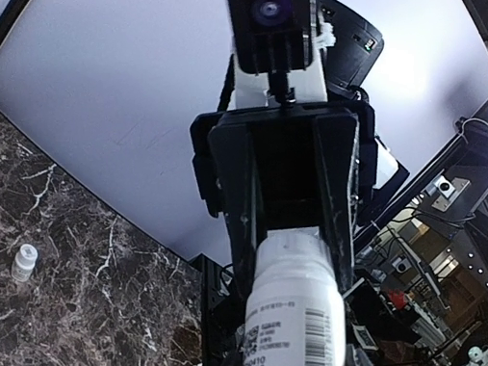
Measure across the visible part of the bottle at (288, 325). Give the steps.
True span ≈ 2.9 cm
Endpoints: (245, 325), (344, 325)
Span in pixels = 344 - 245 = 99 px
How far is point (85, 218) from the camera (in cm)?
53.9
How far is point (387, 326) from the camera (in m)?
3.39
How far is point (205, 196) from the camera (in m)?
0.19
